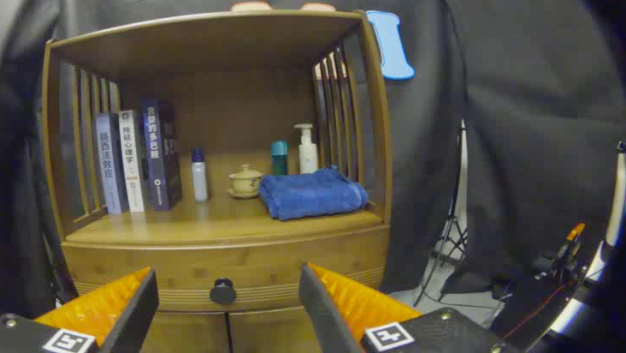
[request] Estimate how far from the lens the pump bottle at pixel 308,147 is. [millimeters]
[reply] 672 millimeters or so.
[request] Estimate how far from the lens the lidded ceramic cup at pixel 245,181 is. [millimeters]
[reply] 614 millimeters or so.
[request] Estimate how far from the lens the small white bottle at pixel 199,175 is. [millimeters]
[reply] 599 millimeters or so.
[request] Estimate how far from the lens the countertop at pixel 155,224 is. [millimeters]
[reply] 424 millimeters or so.
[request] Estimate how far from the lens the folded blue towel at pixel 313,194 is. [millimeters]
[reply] 475 millimeters or so.
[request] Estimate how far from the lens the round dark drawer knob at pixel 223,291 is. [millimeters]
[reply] 333 millimeters or so.
